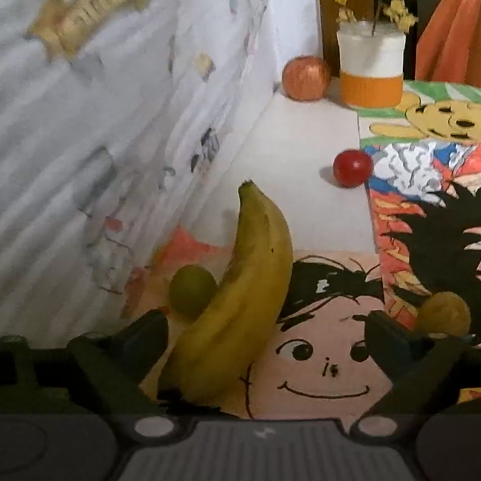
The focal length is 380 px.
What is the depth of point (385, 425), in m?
0.060
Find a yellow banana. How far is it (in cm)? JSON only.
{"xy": [215, 351], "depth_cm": 14.5}
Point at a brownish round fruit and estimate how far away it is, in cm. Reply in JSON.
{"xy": [306, 77], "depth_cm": 45.1}
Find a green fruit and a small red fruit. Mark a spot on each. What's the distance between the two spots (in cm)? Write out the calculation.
Green fruit: pixel (191, 290), depth ≈ 19.2 cm
Small red fruit: pixel (352, 165), depth ≈ 28.8 cm
Gap in the image plane ≈ 13.1 cm
Depth gap = 28.8 − 19.2 = 9.6 cm
Total distance = √(gap in the image plane² + depth gap²) = √(13.1² + 9.6²) = 16.2 cm
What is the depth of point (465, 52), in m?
0.632
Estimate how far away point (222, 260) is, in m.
0.230
